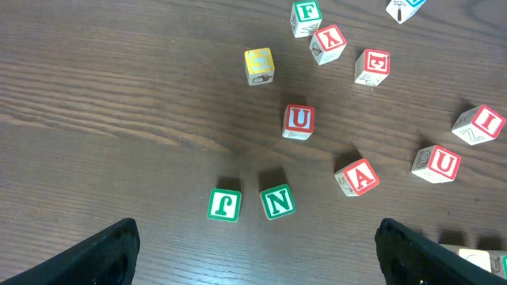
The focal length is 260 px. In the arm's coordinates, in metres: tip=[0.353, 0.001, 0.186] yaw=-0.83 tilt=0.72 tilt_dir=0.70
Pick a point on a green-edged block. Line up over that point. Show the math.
Green-edged block: at (279, 205)
Spot straight below the gripper: (246, 220)
Error right in the image ≈ 0.032 m
Error up in the image ≈ 0.016 m
Image right, in the arm's axes = (cos(yaw), sin(yaw)) = (cos(-0.83), sin(-0.83)) = (0.675, -0.738)
Image up, in the arm's axes = (-sin(yaw), cos(yaw)) = (0.738, 0.675)
Move = error right × image right + error up × image up = 0.032 × (0.675, -0.738) + 0.016 × (0.738, 0.675) = (0.033, -0.013) m
Goal = tip + move = (0.353, 0.001) + (0.033, -0.013) = (0.386, -0.012) m
Distance to move = √(0.033² + (-0.013)²) = 0.035 m
Lined up to begin with (within 0.02 m)? 0.035 ≥ 0.02, so no
